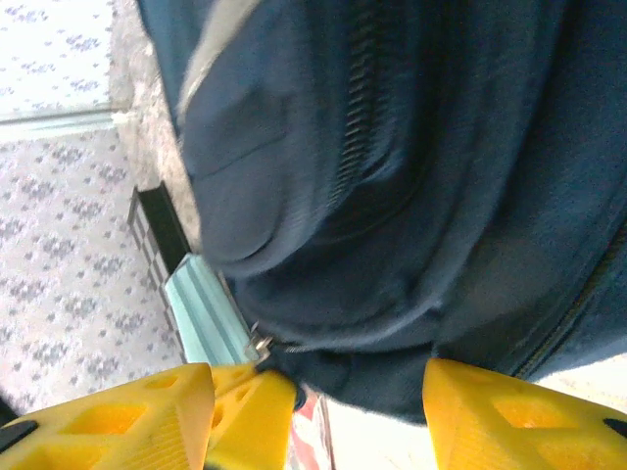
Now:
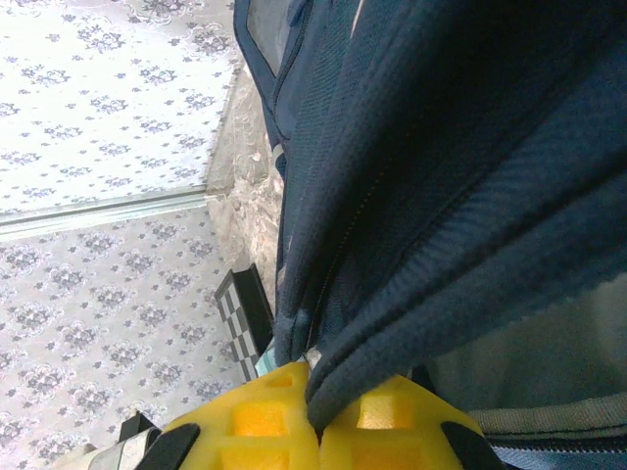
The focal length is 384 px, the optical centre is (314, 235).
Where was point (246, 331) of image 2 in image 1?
[157, 253]
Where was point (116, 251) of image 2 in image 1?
[7, 176]
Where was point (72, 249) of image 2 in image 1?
out of view
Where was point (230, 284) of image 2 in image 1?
[138, 204]
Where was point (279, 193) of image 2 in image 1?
hidden
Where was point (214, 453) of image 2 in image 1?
on the gripper
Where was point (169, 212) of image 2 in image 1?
[72, 134]
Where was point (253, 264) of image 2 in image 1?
[162, 183]
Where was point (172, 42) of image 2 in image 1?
out of view
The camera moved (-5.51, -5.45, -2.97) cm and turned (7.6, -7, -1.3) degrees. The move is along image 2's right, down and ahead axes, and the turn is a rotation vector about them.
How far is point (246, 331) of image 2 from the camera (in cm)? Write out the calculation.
In image 1: (157, 253)
Lens distortion: small
With the camera's turn undone = (157, 253) rotated by (-7.6, 7, 1.3) degrees = (207, 300)
Disparity in x = 207 - 246 = -39 px
Pixels from centre = 207 - 314 = -107 px
Depth = (focal length · move right - pixels from centre · move ahead) / disparity = (384 · (-5.51) - (-107) · (-2.97)) / (-39) = (-2115.84 - 317.79) / (-39) = -2433.63 / (-39) = 62.4 cm
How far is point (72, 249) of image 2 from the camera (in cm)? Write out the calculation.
In image 1: out of view, so can't triangulate
Depth by eye ≈ 74.7 cm
